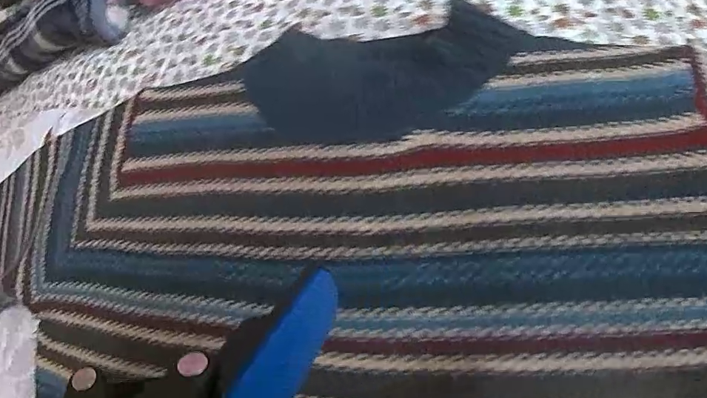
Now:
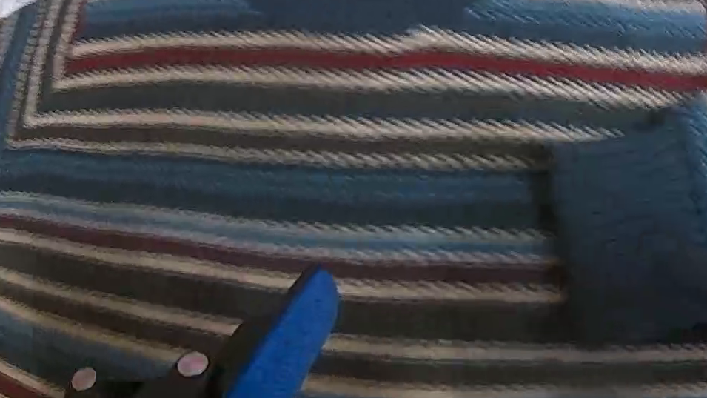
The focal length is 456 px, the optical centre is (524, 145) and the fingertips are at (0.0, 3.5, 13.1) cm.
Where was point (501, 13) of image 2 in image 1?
[487, 108]
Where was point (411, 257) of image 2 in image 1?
[411, 334]
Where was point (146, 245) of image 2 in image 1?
[188, 327]
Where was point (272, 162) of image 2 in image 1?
[295, 258]
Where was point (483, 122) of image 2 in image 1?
[477, 210]
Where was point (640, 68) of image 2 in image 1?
[626, 138]
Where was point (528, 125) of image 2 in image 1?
[517, 208]
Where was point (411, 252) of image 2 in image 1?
[411, 329]
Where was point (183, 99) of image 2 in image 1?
[219, 207]
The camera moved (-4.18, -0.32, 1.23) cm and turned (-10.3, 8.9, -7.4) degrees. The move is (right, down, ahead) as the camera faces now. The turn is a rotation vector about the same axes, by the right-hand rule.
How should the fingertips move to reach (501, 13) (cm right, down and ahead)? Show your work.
Match in image 1: (487, 108)
Lens distortion: small
With the camera's turn undone = (487, 108) rotated by (10.3, -8.9, 7.4) degrees = (423, 12)
Disparity in x = 423 - 501 = -78 px
Pixels from centre = 423 - 524 = -101 px
Depth = (focal length · move right - pixels from centre · move ahead) / disparity = (456 · (-4.18) - (-101) · 1.23) / (-78) = (-1906.08 - (-124.23)) / (-78) = -1781.85 / (-78) = 22.8 cm
Right of the camera ≈ -1.2 cm
Down from the camera ≈ -6.8 cm
From the fingertips = (right, down, depth) - fingertips = (-1.2, -6.8, 22.8) - (0.0, 3.5, 13.1) = (-1.2, -10.3, 9.7) cm
Between the fingers? no
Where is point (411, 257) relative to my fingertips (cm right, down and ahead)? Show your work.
Match in image 1: (411, 334)
Lens distortion: too large to triangulate
Depth ≈ 17.7 cm
Right of the camera ≈ -4.6 cm
Down from the camera ≈ 4.5 cm
From the fingertips = (right, down, depth) - fingertips = (-4.6, 4.5, 17.7) - (0.0, 3.5, 13.1) = (-4.6, 1.0, 4.6) cm
Between the fingers? no
